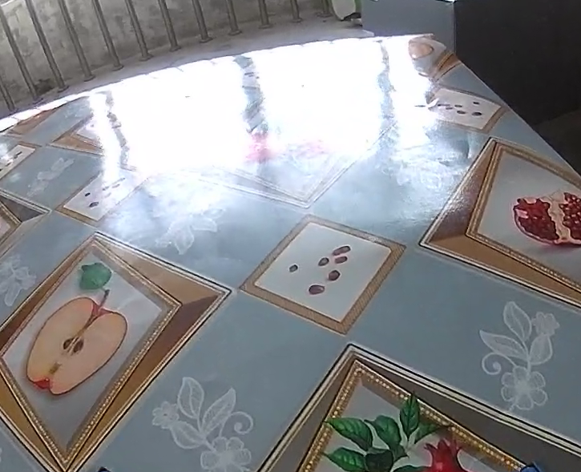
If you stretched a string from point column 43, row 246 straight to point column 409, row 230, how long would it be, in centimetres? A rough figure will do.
26 cm.

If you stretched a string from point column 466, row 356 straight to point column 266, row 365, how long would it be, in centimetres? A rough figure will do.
9 cm.

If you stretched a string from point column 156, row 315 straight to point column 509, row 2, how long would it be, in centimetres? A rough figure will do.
108 cm.

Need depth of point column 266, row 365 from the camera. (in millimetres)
224 mm.

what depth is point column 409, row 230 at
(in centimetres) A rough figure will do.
28 cm.

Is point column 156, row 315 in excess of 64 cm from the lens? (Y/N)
N.

